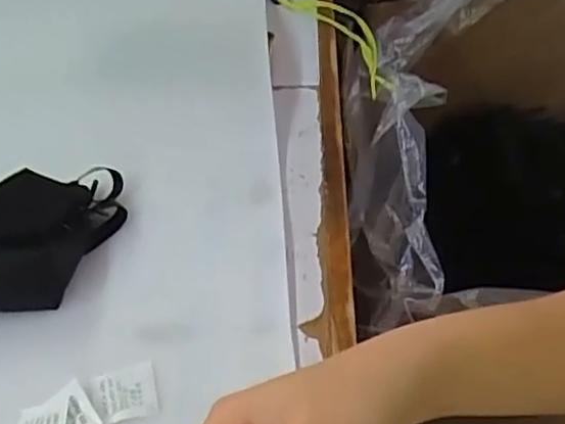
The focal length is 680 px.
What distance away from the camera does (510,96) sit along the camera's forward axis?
118.3cm

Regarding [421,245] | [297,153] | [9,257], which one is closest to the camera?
[9,257]

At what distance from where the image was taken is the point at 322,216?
561 mm

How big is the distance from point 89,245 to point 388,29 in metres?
0.541

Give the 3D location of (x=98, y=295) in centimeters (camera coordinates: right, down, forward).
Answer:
(-14.0, 6.4, 51.2)

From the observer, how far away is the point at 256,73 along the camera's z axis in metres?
0.666

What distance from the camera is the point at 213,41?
0.764 m

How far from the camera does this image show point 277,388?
0.926ft

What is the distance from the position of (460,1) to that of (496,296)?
503 mm

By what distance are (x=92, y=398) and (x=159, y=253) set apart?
131 mm

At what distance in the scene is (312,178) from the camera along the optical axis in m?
0.589

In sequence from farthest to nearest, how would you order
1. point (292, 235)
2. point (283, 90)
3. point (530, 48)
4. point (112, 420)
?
point (530, 48) → point (283, 90) → point (292, 235) → point (112, 420)

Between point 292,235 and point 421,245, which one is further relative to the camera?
point 421,245

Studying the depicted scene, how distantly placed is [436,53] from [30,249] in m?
0.790

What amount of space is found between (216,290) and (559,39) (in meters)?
0.832

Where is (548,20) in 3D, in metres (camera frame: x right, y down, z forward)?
(0.410, -0.295, 1.086)

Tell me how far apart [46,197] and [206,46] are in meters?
0.313

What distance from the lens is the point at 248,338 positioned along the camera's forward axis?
0.492 m

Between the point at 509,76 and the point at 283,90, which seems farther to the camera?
the point at 509,76

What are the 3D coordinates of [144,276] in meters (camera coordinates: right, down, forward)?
(-0.107, 0.050, 0.524)

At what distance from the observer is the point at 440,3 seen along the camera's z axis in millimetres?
1021

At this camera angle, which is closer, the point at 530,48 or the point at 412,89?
the point at 412,89

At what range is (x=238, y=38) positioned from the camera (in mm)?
741
